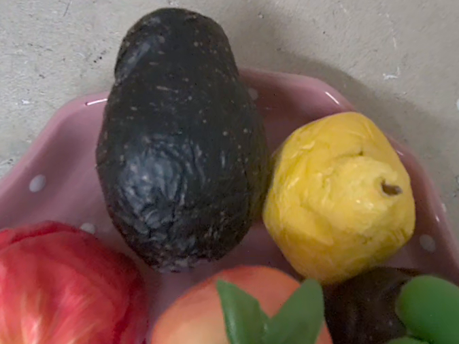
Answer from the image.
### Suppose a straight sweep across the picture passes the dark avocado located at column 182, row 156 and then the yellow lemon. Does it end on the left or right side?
Right

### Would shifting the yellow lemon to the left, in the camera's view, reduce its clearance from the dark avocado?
Yes

